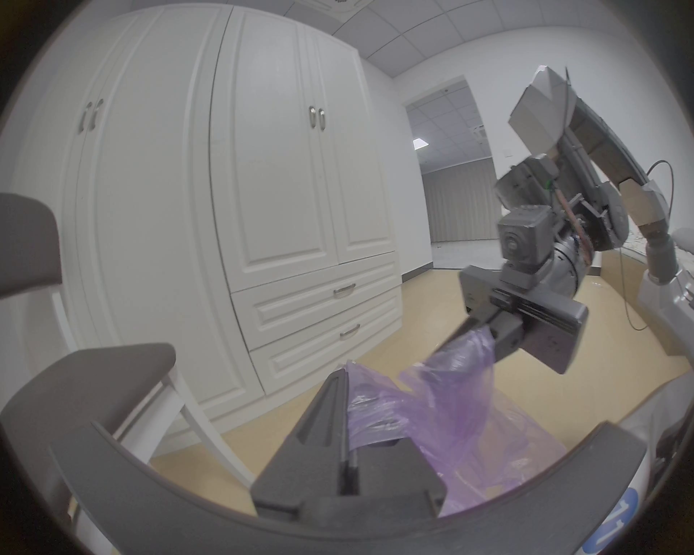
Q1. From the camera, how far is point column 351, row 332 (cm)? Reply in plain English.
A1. Its depth is about 77.7 cm.

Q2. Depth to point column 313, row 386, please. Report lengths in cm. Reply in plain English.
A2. Looks like 66.8 cm.

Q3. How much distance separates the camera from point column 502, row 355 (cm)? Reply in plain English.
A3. It's about 9.2 cm away.

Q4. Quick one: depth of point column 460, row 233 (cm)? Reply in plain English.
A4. Estimated at 530.5 cm.

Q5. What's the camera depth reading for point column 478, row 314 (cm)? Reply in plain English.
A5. I'd say 11.6 cm.

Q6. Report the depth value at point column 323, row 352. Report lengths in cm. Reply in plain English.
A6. I'd estimate 68.7 cm.

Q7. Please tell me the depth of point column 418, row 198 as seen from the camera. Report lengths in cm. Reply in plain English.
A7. Estimated at 220.6 cm.

